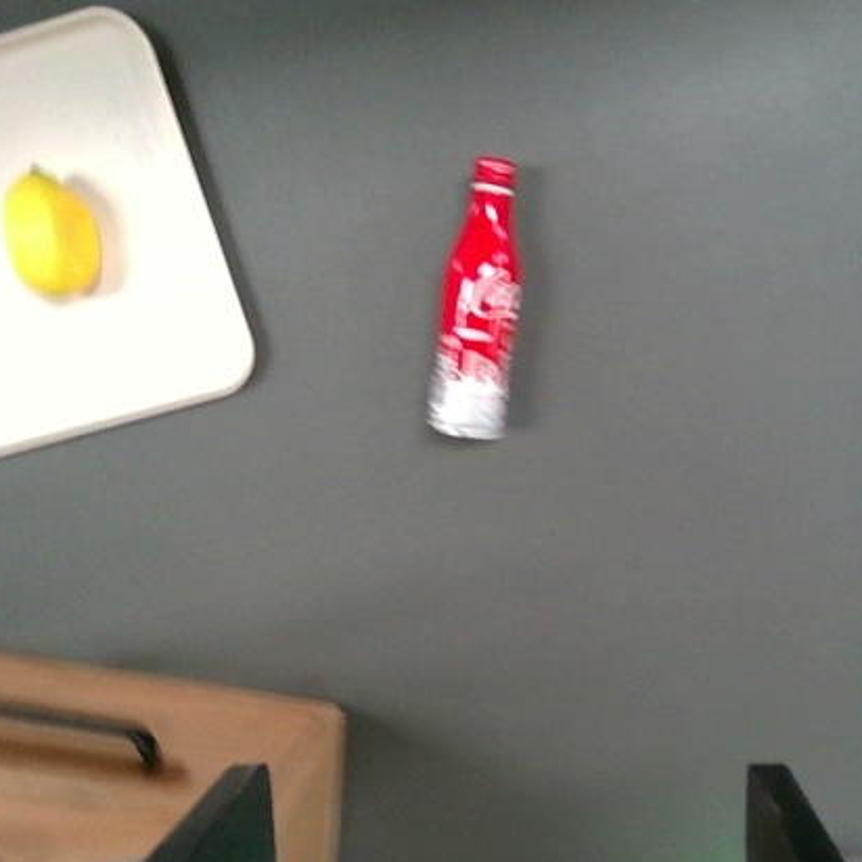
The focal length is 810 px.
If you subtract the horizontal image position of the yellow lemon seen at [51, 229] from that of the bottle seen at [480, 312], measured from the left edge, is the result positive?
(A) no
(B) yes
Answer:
(B) yes
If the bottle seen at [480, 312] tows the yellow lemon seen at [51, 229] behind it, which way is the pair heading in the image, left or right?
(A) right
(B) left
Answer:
(A) right
